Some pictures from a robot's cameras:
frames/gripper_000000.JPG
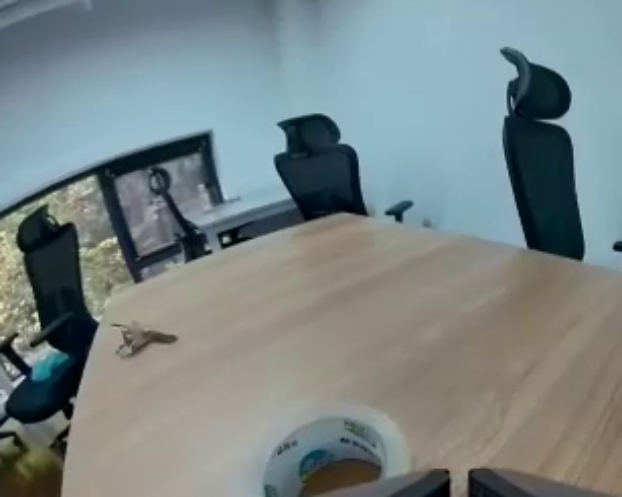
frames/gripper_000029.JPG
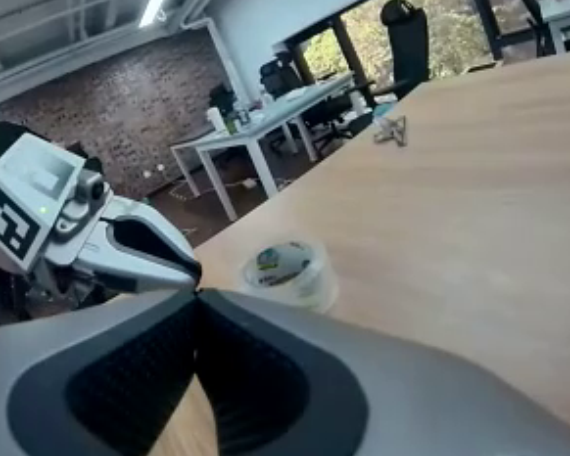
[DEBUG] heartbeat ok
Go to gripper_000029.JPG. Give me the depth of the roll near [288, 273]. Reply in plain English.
Maybe 33.7 cm.

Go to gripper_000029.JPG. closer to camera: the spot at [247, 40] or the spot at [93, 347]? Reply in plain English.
Looks like the spot at [93, 347].

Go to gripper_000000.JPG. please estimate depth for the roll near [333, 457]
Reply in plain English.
Depth: 18.3 cm.

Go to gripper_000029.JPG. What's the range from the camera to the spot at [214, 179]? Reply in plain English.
It's about 229.0 cm away.

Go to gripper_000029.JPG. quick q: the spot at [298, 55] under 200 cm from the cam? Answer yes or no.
No.

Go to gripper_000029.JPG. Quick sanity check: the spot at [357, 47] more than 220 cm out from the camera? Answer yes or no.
Yes.

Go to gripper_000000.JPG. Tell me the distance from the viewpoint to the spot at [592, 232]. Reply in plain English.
About 84.6 cm.

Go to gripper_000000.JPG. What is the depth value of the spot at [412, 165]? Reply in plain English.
Roughly 168.6 cm.

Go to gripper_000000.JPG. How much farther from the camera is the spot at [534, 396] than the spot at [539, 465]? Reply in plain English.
Looks like 5.5 cm.

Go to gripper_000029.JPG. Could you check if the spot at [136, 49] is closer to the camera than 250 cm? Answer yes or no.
No.

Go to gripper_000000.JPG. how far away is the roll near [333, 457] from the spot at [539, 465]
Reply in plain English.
They're about 14.4 cm apart.

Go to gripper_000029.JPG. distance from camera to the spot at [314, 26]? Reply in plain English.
That's 292.5 cm.

